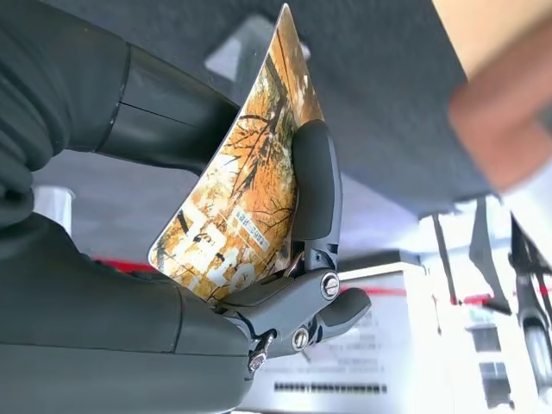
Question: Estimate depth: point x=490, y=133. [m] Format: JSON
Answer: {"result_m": 0.494}

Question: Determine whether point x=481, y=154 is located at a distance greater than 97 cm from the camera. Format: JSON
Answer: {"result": false}

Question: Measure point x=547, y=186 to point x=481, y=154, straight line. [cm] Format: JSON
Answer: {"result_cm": 9.4}

